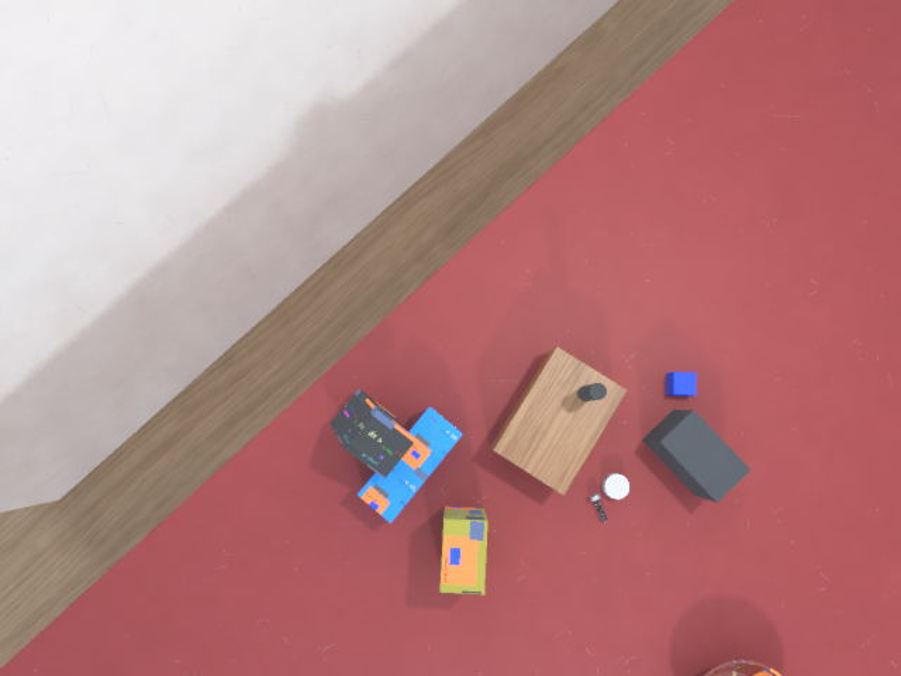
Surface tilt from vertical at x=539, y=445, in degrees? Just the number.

90

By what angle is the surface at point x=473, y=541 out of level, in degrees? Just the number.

0

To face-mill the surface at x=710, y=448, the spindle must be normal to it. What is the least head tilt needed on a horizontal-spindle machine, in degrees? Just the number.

90

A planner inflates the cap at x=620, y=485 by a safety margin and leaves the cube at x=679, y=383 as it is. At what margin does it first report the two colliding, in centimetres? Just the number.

9.5

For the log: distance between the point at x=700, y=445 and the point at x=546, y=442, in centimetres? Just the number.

14.3

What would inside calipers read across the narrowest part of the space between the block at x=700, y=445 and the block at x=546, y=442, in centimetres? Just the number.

4.9

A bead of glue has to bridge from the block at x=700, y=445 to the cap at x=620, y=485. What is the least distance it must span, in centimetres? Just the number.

4.1

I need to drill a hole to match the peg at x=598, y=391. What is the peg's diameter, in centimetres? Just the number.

1.5

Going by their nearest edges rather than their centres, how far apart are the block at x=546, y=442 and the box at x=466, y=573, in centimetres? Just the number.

5.5

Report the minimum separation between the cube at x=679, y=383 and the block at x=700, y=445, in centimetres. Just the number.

1.5

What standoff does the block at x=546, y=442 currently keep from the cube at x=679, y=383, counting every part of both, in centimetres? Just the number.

5.4

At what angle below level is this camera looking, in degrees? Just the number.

83

